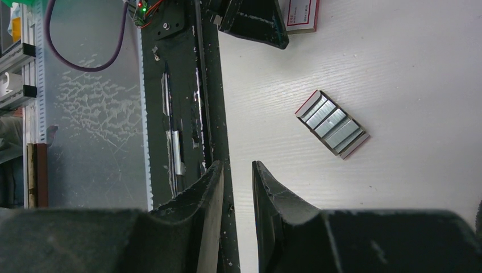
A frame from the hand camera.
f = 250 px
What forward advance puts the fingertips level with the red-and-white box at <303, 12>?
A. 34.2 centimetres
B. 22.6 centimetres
B. 22.6 centimetres
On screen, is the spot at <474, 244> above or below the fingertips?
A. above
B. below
B. below
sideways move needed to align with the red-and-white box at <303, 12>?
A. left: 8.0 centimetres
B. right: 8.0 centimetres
B. right: 8.0 centimetres
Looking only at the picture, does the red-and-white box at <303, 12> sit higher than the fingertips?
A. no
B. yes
B. yes
